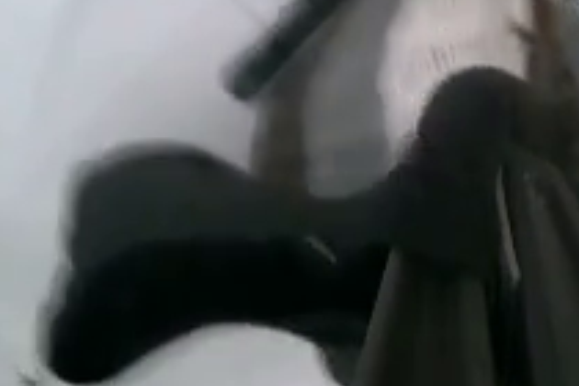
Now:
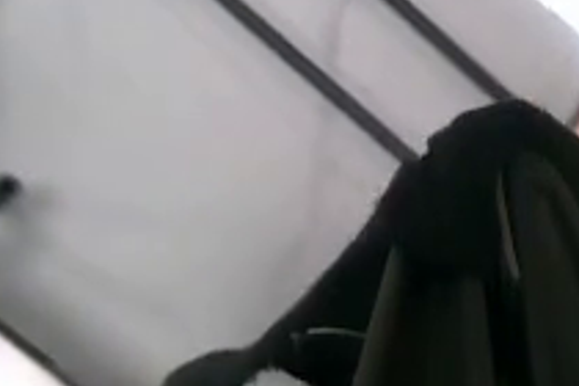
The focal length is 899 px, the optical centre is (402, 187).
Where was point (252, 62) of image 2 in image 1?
out of view
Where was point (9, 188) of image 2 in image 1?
out of view
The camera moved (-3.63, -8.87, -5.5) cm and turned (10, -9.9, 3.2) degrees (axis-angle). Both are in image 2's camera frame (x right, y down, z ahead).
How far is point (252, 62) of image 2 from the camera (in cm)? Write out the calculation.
In image 1: out of view, so can't triangulate
Estimated depth ≈ 100.0 cm
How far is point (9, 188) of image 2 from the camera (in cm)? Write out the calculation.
In image 1: out of view, so can't triangulate
Estimated depth ≈ 73.2 cm
